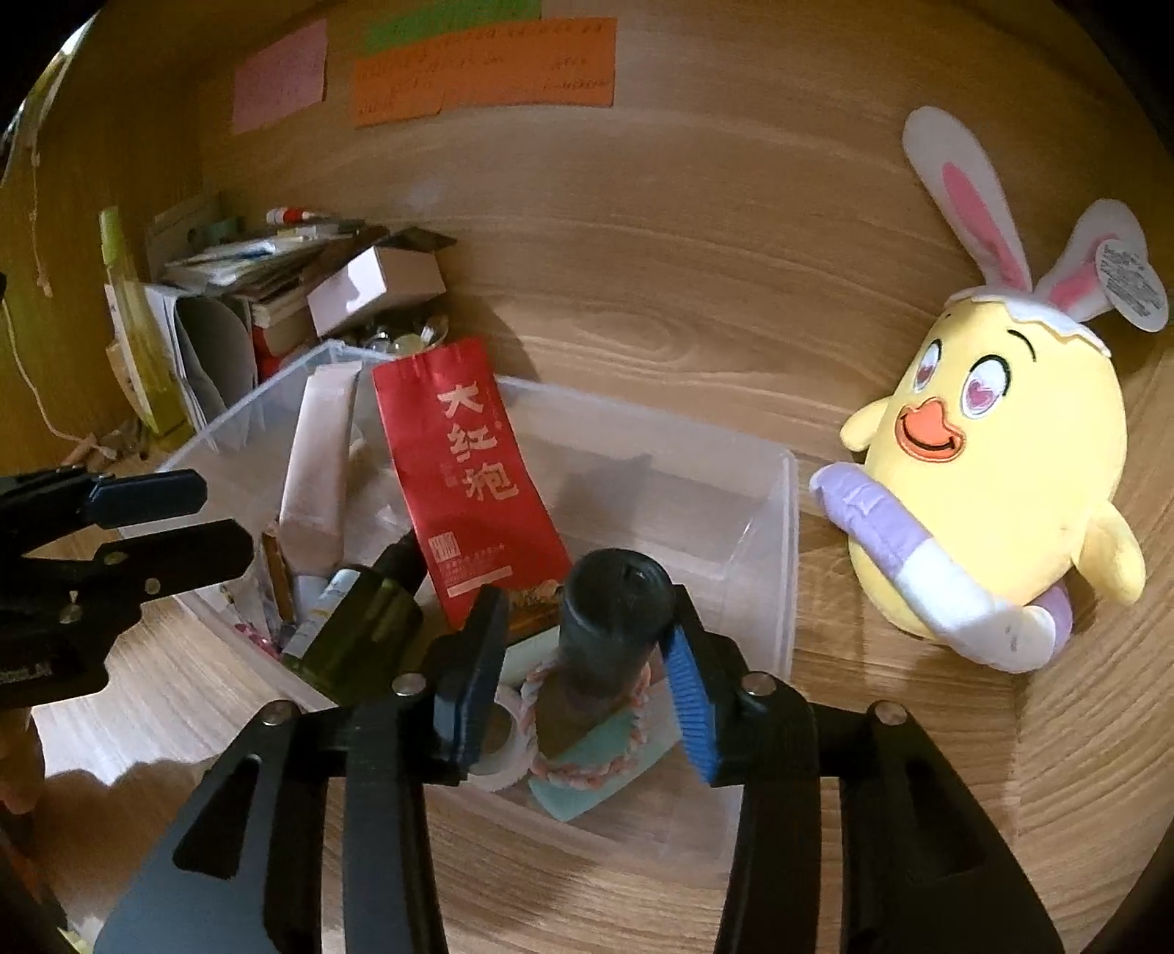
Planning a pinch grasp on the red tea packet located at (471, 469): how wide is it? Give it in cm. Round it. 5 cm
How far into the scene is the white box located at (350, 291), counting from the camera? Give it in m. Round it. 0.25 m
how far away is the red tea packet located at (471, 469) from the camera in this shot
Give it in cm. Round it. 19 cm
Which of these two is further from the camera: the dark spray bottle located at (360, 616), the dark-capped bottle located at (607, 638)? the dark spray bottle
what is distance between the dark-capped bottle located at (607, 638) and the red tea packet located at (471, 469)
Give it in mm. 114 mm
